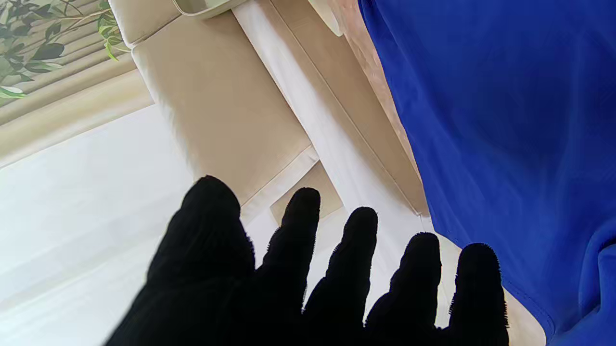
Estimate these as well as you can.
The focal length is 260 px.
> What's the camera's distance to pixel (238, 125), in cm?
47.2 centimeters
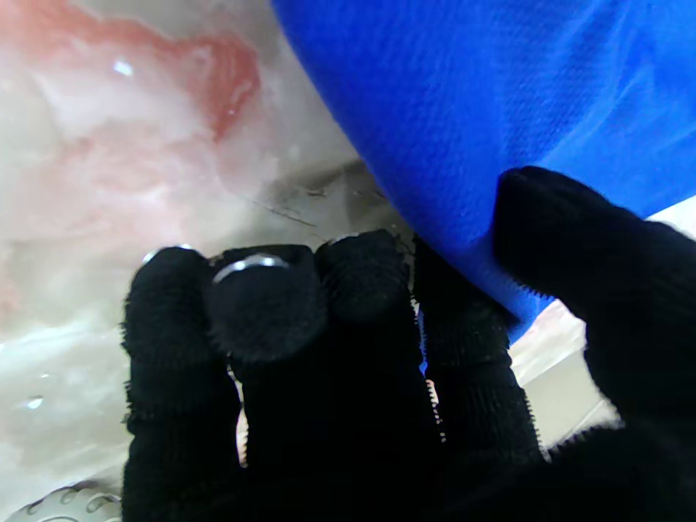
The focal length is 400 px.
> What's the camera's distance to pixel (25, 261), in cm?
10.4 centimeters
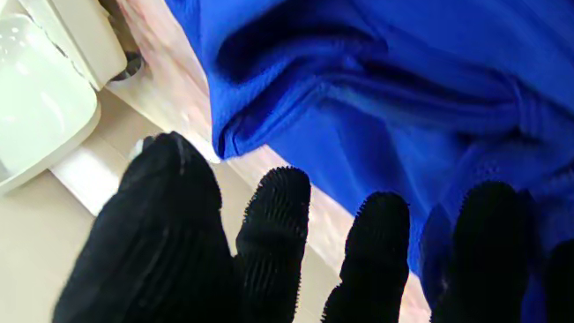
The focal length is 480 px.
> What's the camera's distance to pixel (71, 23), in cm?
53.1 centimeters
